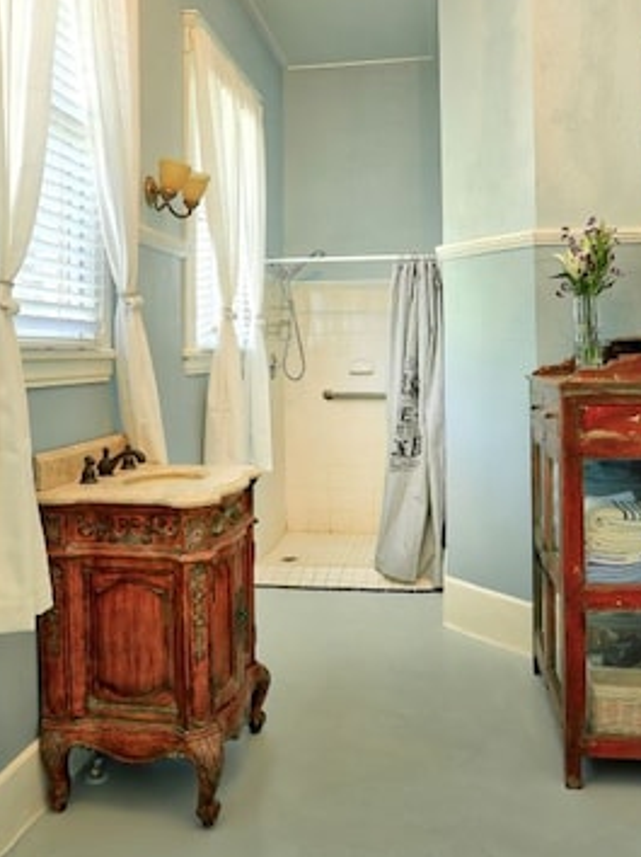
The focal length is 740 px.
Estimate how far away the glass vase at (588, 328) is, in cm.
227.1
